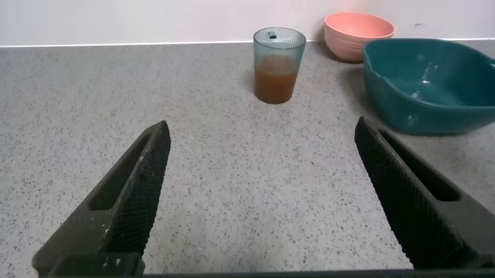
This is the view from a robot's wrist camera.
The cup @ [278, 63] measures 7.4 centimeters across.
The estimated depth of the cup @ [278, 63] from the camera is 39.0 centimeters.
